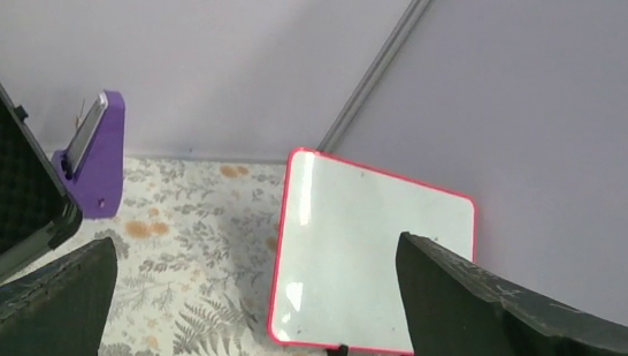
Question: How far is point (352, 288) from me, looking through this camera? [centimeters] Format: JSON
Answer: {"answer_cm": 78.8}

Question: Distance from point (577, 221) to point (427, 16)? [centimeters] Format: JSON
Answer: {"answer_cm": 49.9}

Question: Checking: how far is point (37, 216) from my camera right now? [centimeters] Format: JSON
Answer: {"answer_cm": 49.2}

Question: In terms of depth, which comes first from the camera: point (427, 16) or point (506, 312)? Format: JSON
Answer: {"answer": "point (506, 312)"}

